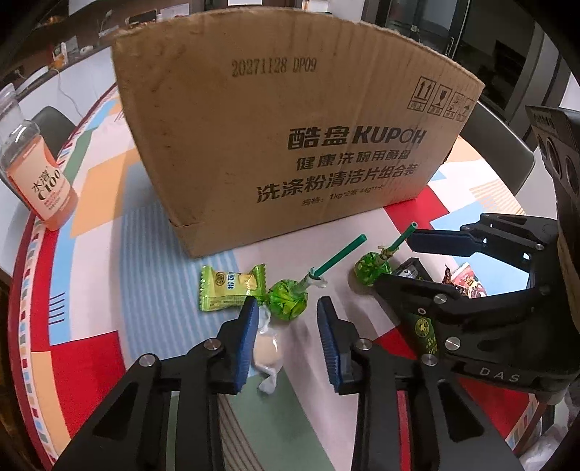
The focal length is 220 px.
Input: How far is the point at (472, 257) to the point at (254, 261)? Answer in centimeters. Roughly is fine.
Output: About 22 centimeters.
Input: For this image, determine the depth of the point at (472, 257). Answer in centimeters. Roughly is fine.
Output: It's roughly 18 centimeters from the lens.
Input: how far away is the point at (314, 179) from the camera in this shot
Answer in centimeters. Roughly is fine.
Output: I'd estimate 12 centimeters.
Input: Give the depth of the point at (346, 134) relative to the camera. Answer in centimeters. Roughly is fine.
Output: It's 10 centimeters away.
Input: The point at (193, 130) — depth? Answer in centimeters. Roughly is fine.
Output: Looks like 7 centimeters.
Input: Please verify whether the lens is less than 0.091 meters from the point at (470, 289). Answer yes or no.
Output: No
